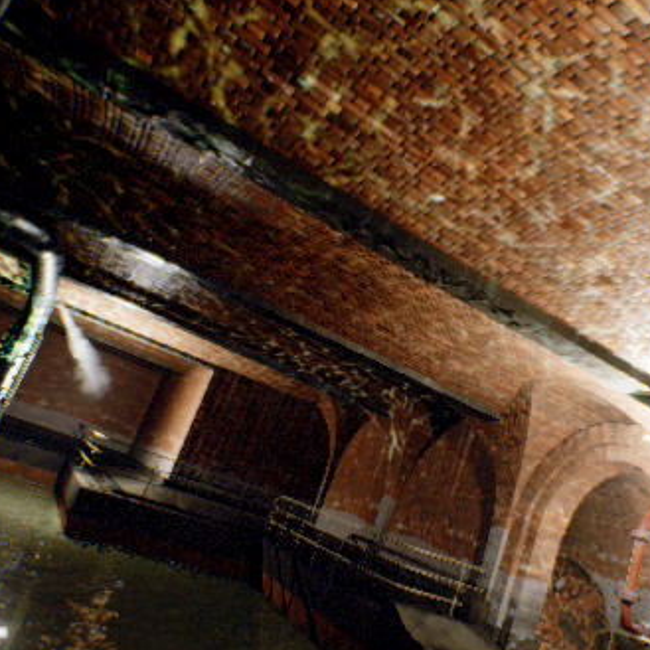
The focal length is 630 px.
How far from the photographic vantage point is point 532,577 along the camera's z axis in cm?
1192

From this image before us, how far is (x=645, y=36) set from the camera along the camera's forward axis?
3.53 meters

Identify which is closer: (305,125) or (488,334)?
(305,125)

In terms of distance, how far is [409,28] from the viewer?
4384 mm

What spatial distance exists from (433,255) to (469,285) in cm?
57

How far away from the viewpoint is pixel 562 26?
149 inches

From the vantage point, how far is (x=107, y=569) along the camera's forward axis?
55.4 ft

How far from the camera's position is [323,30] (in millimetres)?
4728

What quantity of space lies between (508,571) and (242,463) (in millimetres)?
10632

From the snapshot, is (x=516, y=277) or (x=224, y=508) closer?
(x=516, y=277)

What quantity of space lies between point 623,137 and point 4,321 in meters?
27.8

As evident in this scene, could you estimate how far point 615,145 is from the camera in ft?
14.9

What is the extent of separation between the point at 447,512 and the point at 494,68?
1247 centimetres

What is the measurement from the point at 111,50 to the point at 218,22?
109cm

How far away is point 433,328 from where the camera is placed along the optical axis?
10275 mm

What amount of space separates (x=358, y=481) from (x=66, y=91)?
49.2ft

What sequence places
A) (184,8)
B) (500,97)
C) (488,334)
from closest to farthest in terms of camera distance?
(500,97) → (184,8) → (488,334)

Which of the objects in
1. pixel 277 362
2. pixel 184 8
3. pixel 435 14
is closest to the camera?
pixel 435 14

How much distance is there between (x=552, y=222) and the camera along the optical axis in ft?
18.8

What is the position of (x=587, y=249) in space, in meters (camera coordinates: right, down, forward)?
(2.60, -0.74, 5.92)

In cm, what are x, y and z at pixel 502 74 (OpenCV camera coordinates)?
(128, -176, 440)

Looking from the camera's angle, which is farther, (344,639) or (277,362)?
(277,362)

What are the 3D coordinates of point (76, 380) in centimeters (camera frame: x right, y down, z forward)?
(-1020, 243, 2866)
